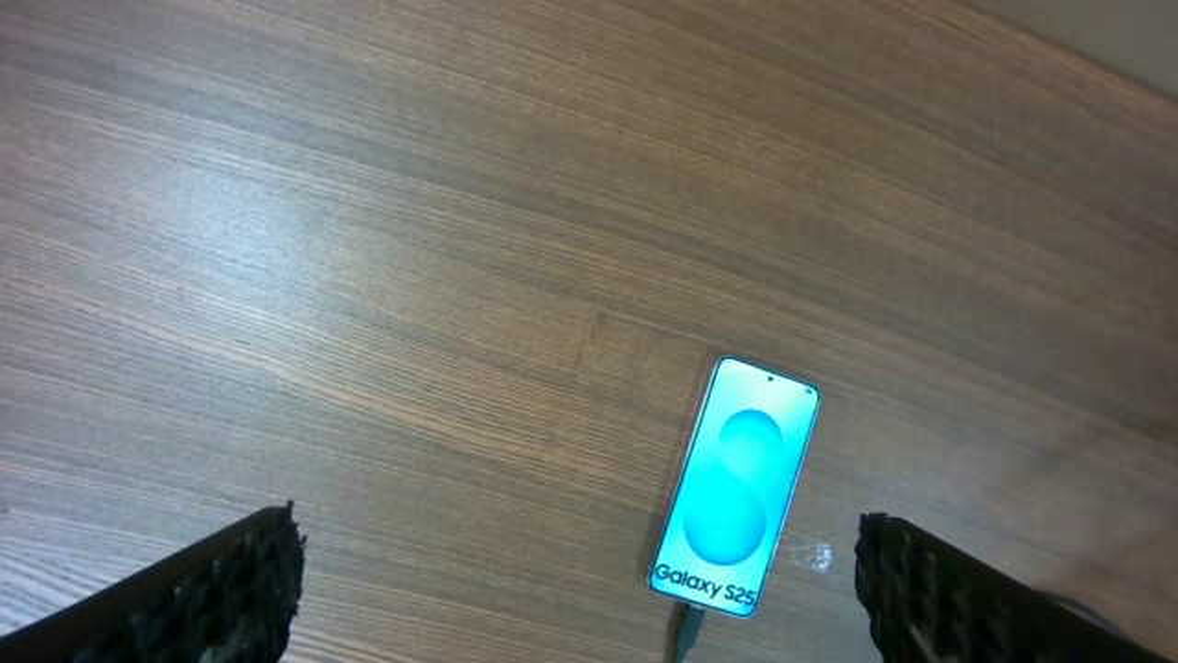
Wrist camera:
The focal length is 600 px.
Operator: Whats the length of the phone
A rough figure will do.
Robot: about 0.15 m
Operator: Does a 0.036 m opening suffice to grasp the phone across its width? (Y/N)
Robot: N
